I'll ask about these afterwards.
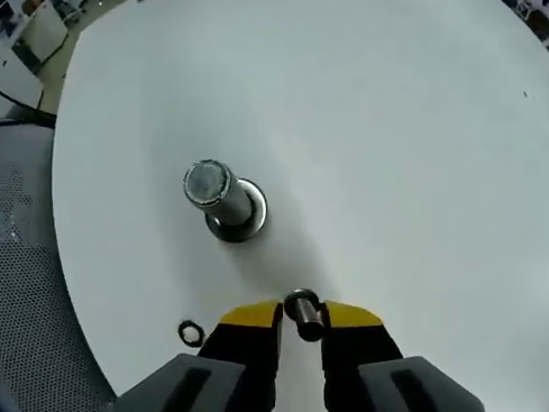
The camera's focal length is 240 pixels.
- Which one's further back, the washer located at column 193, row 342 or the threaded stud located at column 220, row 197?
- the washer
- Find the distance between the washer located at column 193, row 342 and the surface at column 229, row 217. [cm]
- around 9.3 cm
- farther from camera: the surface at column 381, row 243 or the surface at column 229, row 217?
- the surface at column 381, row 243
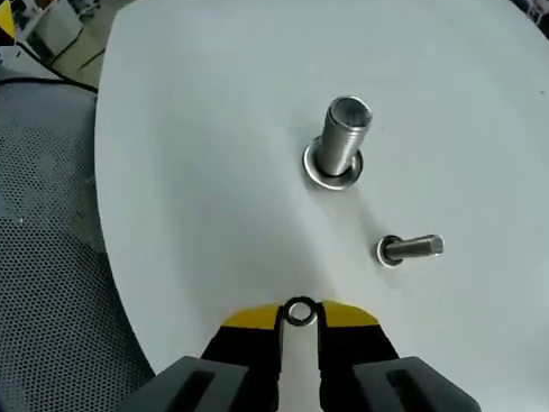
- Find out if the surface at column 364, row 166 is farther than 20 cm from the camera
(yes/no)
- no
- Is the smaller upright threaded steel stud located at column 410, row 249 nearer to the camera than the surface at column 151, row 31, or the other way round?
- the smaller upright threaded steel stud located at column 410, row 249
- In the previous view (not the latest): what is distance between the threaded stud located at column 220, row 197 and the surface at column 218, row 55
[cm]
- around 16.9 cm
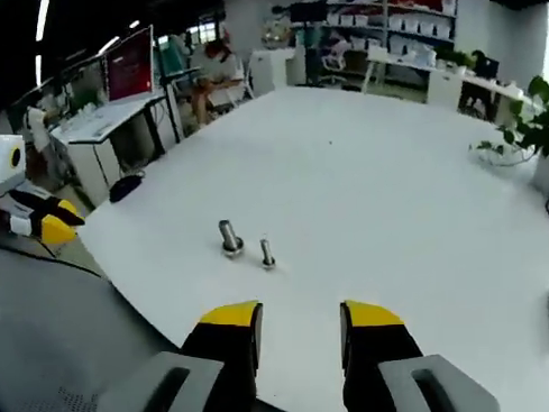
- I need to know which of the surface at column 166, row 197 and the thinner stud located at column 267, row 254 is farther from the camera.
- the surface at column 166, row 197
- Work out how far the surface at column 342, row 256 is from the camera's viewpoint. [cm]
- around 34.9 cm
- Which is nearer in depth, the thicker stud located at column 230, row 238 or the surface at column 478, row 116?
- the thicker stud located at column 230, row 238
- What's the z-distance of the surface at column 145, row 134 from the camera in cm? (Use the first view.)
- around 16.5 cm
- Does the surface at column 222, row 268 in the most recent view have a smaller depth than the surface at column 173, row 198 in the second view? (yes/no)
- no
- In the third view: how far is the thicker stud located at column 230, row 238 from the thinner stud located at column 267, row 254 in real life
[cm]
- around 6.0 cm
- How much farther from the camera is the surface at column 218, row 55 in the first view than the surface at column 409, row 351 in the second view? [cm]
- 6.0 cm
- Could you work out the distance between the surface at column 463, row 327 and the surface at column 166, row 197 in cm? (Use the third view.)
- around 62.6 cm
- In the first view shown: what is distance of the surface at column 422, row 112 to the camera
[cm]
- around 15.9 cm
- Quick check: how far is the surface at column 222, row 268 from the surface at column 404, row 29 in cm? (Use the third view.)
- around 535.8 cm
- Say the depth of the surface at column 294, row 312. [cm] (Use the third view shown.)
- around 29.2 cm
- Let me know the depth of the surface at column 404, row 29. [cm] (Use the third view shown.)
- around 326.5 cm
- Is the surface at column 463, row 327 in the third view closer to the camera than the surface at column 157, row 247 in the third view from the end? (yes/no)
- no
